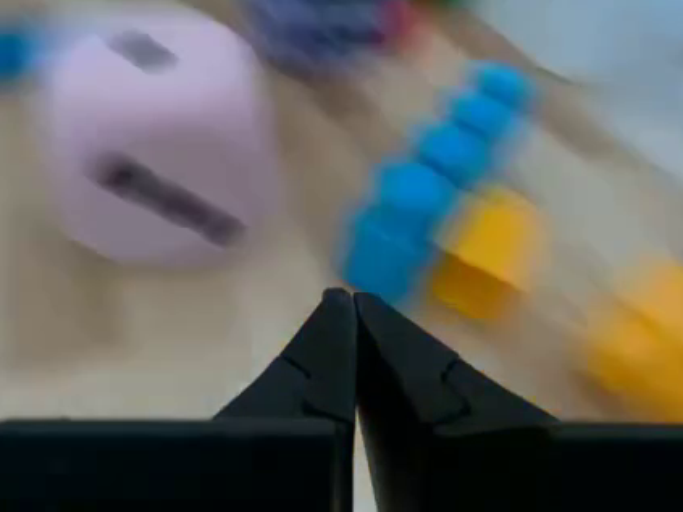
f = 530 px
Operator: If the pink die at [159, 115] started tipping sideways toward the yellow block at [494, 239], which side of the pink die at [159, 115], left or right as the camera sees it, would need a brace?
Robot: right
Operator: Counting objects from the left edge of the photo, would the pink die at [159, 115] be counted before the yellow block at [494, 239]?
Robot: yes
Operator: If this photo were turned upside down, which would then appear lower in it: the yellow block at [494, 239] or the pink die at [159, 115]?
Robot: the pink die
